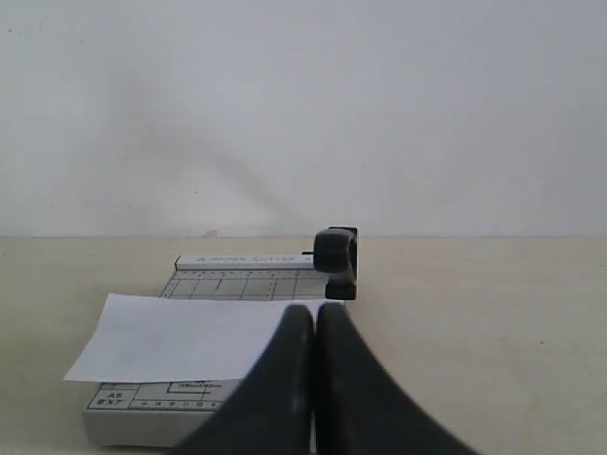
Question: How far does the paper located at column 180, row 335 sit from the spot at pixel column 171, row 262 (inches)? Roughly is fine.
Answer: 9 in

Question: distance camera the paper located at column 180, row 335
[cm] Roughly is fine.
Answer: 46 cm

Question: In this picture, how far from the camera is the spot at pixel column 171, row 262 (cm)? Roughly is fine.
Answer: 67 cm

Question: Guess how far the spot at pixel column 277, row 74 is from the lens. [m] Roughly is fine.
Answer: 0.62 m

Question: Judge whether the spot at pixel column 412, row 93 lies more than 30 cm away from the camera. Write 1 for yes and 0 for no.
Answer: 1

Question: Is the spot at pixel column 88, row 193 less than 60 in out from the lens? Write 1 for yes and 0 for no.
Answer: 1

